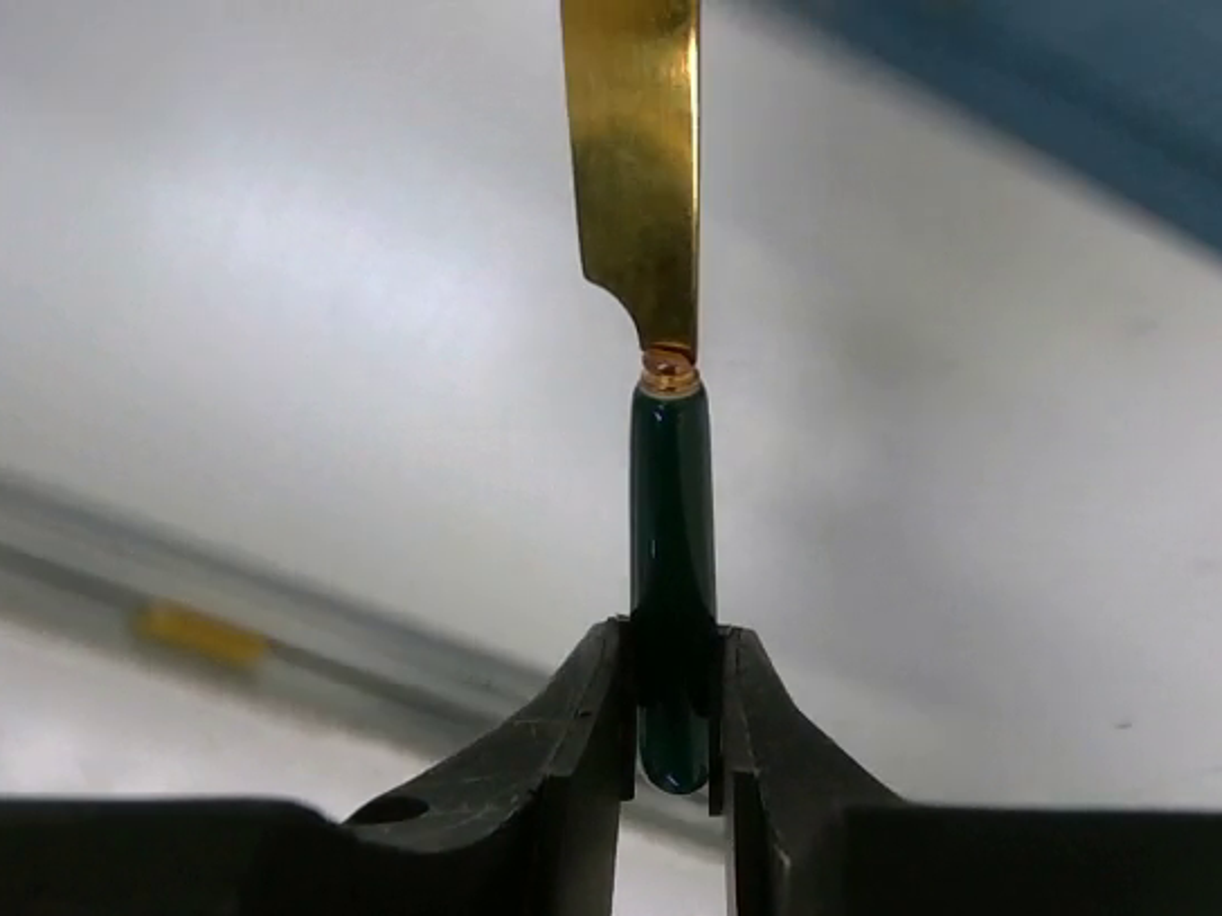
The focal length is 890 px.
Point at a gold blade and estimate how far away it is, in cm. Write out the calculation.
Location: (633, 106)
Edges: (574, 180), (696, 180)
Apparent span = 696 − 574 = 122 px
Actual span ≈ 1.4 cm
Depth = focal length × actual span / apparent span = 890 × 1.4 / 122 = 10.2 cm
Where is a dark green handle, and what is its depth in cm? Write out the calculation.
Location: (674, 539)
Edges: (633, 589), (714, 589)
Apparent span = 714 − 633 = 81 px
Actual span ≈ 1.2 cm
Depth = focal length × actual span / apparent span = 890 × 1.2 / 81 = 13.2 cm
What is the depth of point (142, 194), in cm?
19.6
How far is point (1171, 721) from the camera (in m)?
0.280
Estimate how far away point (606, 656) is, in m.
0.124
